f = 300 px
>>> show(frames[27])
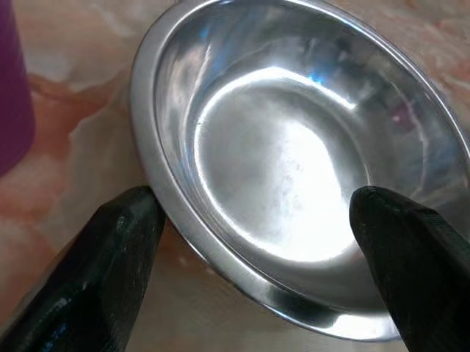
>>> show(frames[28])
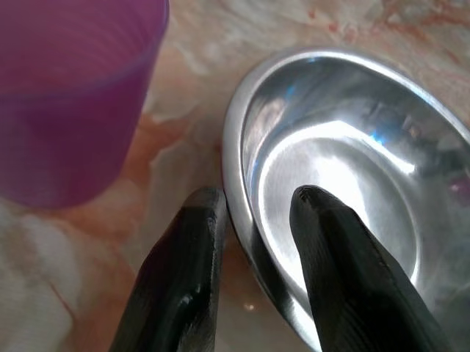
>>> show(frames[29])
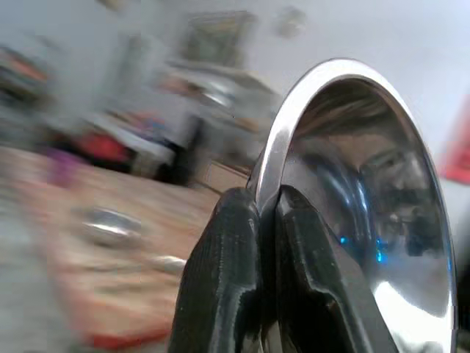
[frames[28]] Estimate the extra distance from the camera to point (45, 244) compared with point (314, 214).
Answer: Point (45, 244) is farther by 3.6 centimetres.
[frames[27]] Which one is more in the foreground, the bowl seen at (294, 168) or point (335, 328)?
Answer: Going with point (335, 328).
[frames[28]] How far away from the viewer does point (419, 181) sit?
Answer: It's roughly 19.5 centimetres from the lens.
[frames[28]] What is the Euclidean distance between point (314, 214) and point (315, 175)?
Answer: Close to 10.4 centimetres.
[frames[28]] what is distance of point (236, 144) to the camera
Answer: Its depth is about 12.1 centimetres.
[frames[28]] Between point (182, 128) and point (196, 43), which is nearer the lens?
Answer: That's point (182, 128).
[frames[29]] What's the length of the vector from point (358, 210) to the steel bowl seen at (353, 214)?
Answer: 0.5 centimetres or so.
